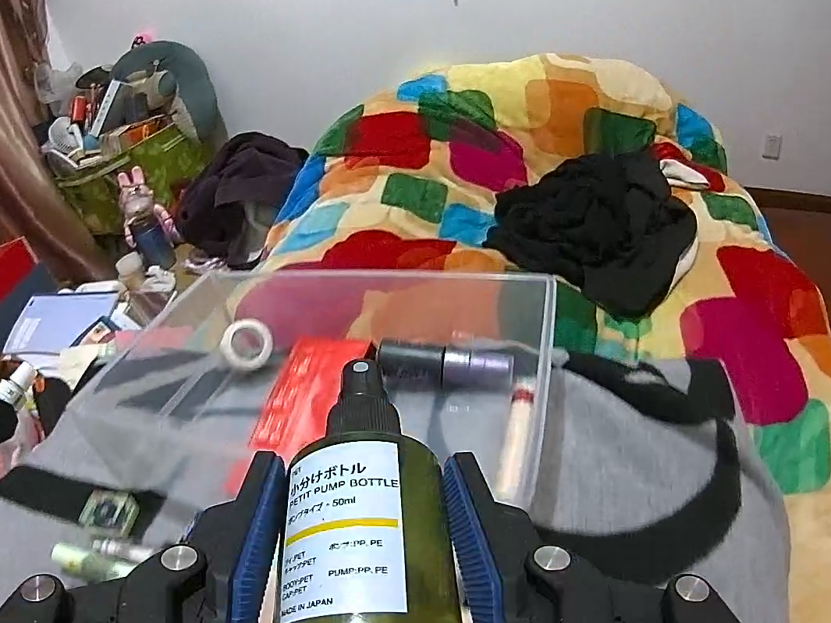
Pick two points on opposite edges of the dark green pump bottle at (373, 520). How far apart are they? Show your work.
Physical size ≈ 3.5 cm
Opposite edges: (286, 520), (445, 520)
Size in the image = 445 − 286 = 159 px
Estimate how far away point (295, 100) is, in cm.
168.3
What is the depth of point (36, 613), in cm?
5.7
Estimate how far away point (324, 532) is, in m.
0.094
